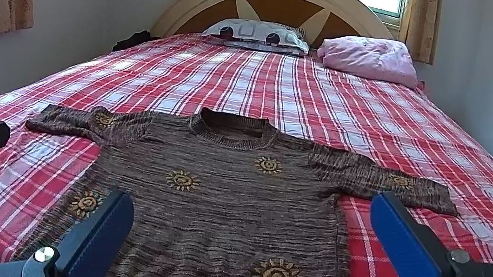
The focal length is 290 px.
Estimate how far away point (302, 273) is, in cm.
28.0
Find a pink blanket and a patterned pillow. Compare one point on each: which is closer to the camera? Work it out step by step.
Pink blanket: pixel (368, 58), depth ~ 147.0 cm
Patterned pillow: pixel (254, 35), depth ~ 165.4 cm
Compare the depths: 147.0 < 165.4
Answer: pink blanket
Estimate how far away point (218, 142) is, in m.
0.560
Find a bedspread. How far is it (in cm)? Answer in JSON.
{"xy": [388, 123], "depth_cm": 82.4}
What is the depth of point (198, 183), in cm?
43.3
